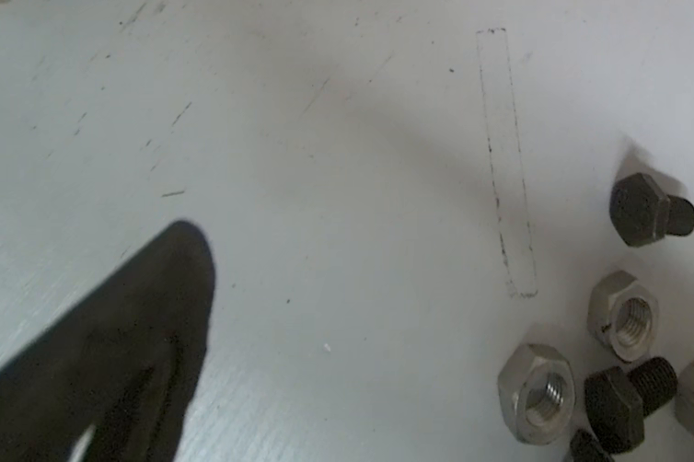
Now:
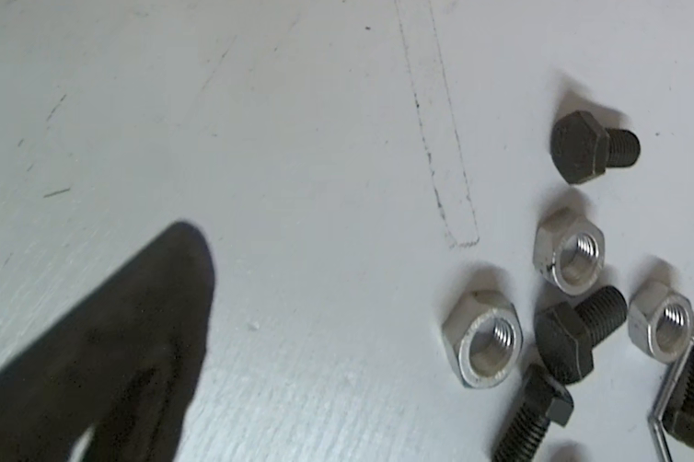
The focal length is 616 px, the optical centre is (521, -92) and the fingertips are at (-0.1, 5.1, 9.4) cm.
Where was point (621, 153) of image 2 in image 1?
[680, 220]
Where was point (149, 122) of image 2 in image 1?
[256, 137]
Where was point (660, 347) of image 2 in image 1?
out of view
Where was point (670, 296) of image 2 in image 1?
out of view
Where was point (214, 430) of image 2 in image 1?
[282, 449]
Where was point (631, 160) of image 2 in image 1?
[688, 229]
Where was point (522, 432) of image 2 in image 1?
out of view
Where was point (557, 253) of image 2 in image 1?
[612, 315]
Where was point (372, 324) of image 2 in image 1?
[433, 364]
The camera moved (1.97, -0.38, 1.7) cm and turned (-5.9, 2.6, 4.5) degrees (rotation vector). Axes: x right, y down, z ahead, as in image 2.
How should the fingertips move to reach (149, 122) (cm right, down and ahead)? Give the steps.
Match in image 1: (256, 137)
Lens distortion: small
Corrected for the turn = (256, 137) rotated by (5.9, -2.6, -4.5) degrees = (248, 92)
Shift in x = 248 - 149 = 99 px
Pixels from centre = 248 - 521 = -273 px
Depth = (focal length * move right - pixels from centre * move ahead) / shift = (616 * 1.97 - (-273) * 1.7) / 99 = (1213.52 - (-464.1)) / 99 = 1677.62 / 99 = 16.9 cm
Right of the camera: about -10.2 cm
Down from the camera: about 5.5 cm
Offset = (right, down, depth) - fingertips = (-10.2, 5.5, 16.9) - (-0.1, 5.1, 9.4) = (-10.1, 0.4, 7.5) cm
Between the fingers? no
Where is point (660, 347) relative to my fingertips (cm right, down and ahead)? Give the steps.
Match in image 1: out of view, so can't triangulate
Estimated depth: about 24.4 cm
Right of the camera: about 5.5 cm
Down from the camera: about 16.3 cm
Offset = (right, down, depth) - fingertips = (5.5, 16.3, 24.4) - (-0.1, 5.1, 9.4) = (5.6, 11.2, 15.0) cm
Between the fingers? no
